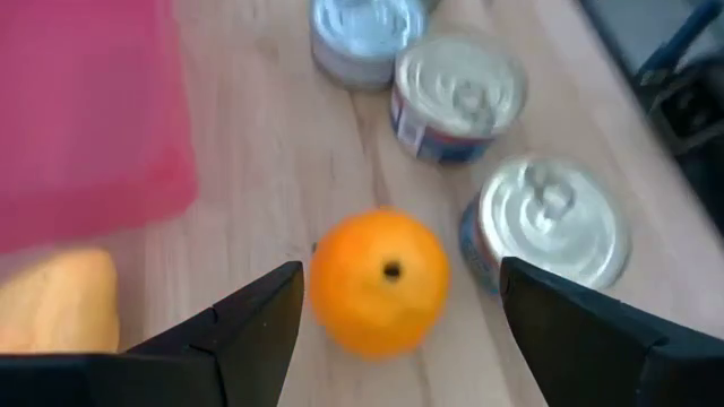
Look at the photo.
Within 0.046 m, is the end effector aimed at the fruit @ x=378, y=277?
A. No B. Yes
B
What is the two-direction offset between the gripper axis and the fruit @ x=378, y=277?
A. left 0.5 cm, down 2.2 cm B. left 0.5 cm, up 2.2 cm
A
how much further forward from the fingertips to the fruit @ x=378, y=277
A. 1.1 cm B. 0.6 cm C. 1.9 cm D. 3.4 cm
D
